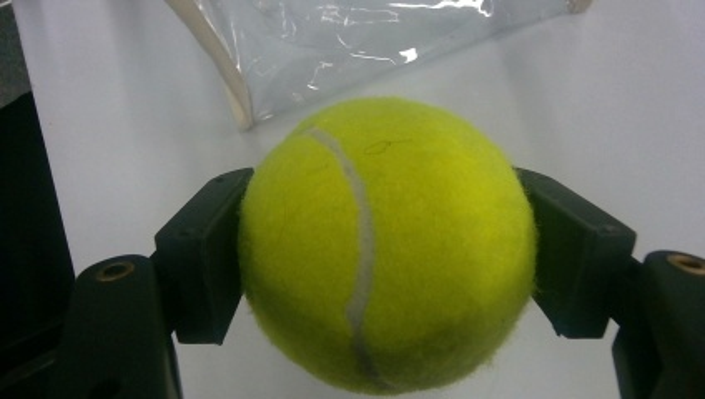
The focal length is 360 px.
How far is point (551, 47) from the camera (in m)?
0.241
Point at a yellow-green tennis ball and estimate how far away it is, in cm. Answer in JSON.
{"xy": [388, 241], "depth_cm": 6.7}
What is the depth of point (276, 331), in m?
0.077
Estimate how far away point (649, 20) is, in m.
0.236
